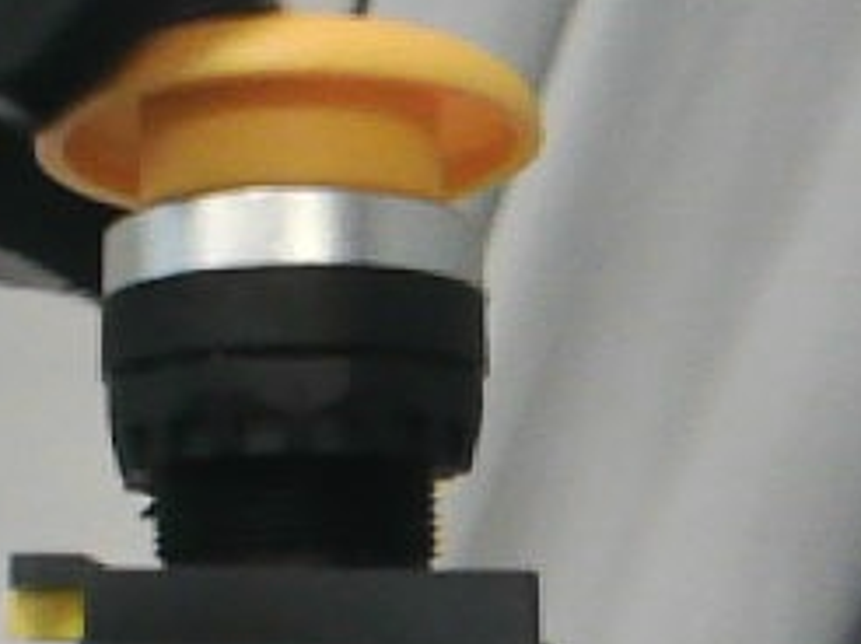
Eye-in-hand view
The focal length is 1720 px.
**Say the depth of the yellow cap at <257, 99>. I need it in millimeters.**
124 millimeters.

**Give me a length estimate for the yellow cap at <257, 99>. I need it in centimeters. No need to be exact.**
3 centimeters.

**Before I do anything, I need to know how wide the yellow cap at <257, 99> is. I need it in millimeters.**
12 millimeters.

